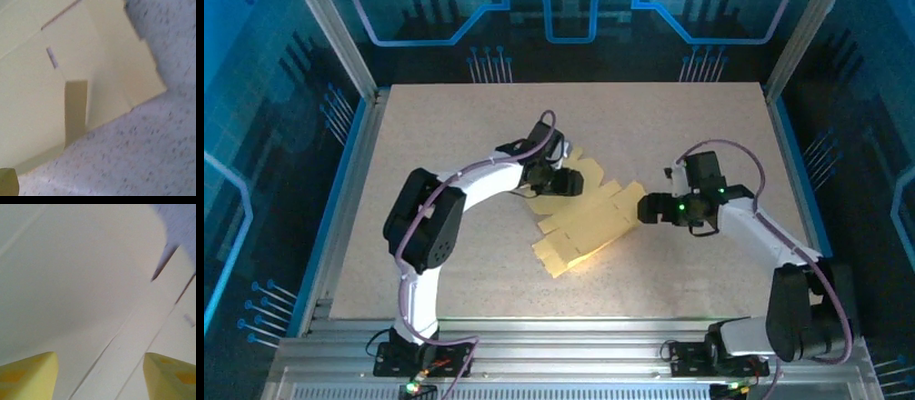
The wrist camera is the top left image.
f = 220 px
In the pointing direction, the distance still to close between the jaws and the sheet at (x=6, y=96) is 12 centimeters.
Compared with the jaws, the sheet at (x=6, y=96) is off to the left.
